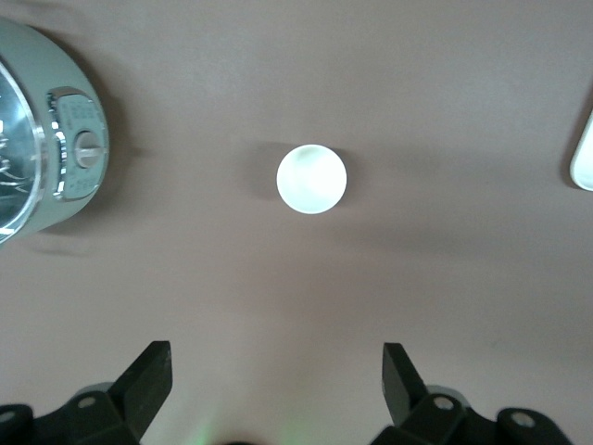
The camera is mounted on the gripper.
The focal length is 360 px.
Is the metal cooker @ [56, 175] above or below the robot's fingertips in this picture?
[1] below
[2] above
2
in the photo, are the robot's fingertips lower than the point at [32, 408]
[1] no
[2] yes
1
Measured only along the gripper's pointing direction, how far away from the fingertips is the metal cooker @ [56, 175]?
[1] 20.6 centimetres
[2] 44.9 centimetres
1
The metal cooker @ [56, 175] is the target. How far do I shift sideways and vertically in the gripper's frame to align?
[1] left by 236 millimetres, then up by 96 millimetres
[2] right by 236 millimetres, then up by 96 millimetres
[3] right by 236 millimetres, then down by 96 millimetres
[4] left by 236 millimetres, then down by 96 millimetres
1
